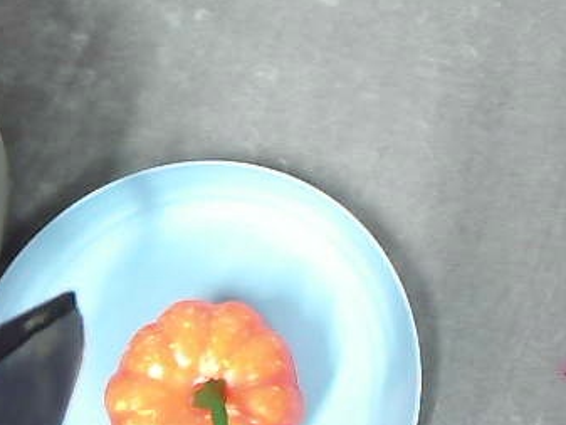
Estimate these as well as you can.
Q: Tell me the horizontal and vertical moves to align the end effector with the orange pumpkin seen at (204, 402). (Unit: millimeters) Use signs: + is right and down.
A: [-51, 117]
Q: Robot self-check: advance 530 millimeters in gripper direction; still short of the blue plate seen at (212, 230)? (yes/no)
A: No.
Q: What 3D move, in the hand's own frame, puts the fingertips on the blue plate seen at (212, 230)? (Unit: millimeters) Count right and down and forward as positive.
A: [-62, 94, 223]
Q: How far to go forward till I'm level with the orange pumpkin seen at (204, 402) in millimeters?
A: 122
